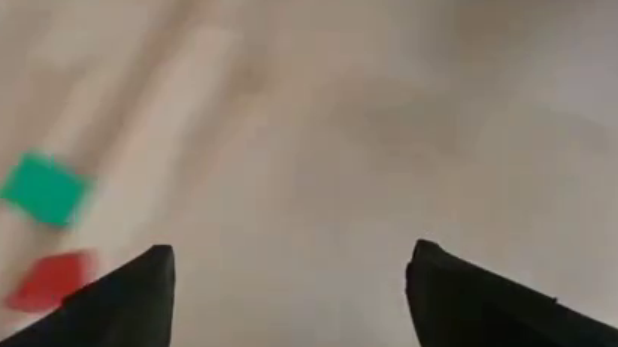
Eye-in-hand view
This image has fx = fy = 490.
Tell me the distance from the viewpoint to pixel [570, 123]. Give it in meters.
about 0.255 meters
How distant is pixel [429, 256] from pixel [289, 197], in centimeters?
about 14.8 centimeters
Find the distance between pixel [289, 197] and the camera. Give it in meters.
about 0.248 meters
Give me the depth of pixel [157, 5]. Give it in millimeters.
about 306 millimeters
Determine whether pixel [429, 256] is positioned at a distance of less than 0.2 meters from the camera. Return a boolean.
true
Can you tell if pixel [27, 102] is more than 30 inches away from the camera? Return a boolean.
false
